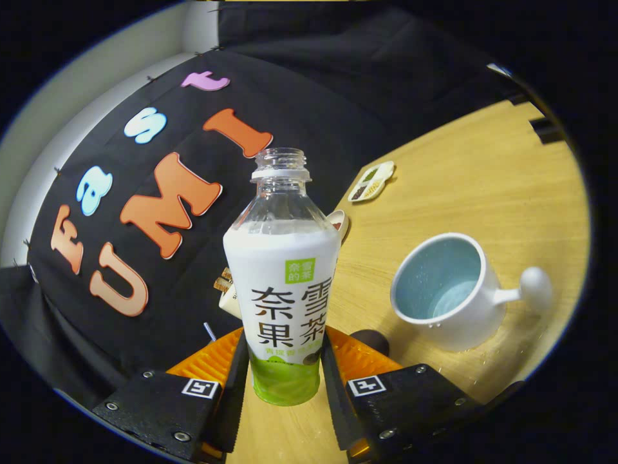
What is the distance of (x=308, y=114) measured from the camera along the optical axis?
75.1 cm

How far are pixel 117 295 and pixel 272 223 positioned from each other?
0.794m

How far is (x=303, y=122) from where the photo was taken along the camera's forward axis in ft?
2.432

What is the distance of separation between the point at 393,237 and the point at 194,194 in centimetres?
58.0

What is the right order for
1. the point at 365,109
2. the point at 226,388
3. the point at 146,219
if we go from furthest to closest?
the point at 365,109, the point at 146,219, the point at 226,388

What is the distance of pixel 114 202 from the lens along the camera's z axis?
1.617 ft

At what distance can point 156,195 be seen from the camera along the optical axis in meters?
0.545

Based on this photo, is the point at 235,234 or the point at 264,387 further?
the point at 264,387

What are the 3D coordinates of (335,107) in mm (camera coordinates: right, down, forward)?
(135, -634, 785)

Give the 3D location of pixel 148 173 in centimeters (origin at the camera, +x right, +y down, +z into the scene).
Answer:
(-53.9, -24.3, 54.1)

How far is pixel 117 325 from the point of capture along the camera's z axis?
0.451 m

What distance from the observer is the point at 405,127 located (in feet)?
2.676

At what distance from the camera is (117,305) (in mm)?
466

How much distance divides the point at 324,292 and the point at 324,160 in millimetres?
736

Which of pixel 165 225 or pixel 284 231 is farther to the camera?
pixel 165 225

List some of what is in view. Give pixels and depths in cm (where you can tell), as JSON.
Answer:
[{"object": "cup", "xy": [449, 296]}, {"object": "bottle", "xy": [284, 290], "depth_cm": 8.5}, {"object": "pale wooden bench", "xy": [485, 193]}]

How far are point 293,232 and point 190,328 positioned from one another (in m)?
0.709

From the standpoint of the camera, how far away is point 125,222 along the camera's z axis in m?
0.502
